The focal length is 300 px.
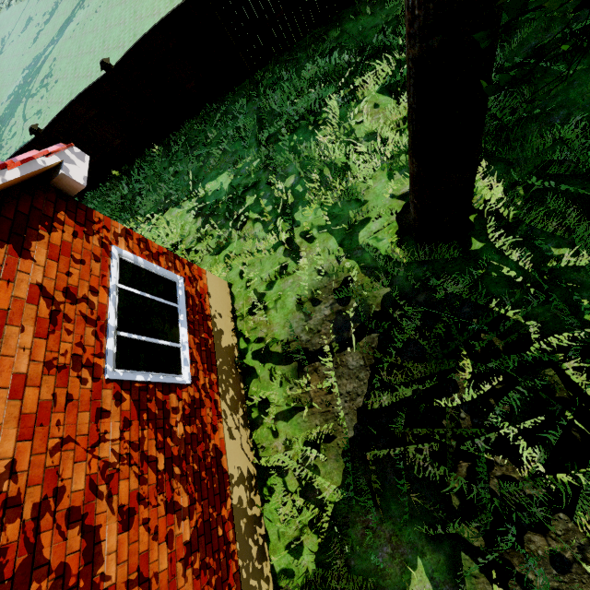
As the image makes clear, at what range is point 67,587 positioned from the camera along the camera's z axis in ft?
8.49

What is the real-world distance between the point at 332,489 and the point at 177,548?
90.1 inches

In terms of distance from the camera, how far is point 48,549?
8.43ft

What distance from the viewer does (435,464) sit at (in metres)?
4.26

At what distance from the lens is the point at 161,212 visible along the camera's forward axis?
9.21 m

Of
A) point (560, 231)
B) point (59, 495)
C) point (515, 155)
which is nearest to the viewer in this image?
point (59, 495)

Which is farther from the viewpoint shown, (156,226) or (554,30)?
(156,226)

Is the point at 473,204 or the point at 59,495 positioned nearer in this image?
the point at 59,495

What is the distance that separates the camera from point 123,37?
15.8 m

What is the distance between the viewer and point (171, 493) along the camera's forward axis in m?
3.78

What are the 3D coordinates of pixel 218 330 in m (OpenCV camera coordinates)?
(-1.56, 0.72, 5.99)

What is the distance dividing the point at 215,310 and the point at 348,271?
286cm

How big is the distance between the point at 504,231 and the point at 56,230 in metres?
6.55

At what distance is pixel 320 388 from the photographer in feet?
17.5

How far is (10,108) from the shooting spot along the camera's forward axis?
21.9 m

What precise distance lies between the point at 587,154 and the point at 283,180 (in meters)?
5.60

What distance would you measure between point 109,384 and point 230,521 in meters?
2.77

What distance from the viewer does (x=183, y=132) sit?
10086 millimetres

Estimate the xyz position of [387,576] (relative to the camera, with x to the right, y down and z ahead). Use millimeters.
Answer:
(1291, 3923, 4109)

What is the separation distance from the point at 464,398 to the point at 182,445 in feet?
13.6

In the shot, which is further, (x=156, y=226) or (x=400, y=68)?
(x=156, y=226)

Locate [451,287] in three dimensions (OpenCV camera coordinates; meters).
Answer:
(2.59, -0.13, 4.89)

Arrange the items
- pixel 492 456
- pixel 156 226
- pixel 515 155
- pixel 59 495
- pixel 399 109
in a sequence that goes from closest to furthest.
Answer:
1. pixel 59 495
2. pixel 492 456
3. pixel 515 155
4. pixel 399 109
5. pixel 156 226
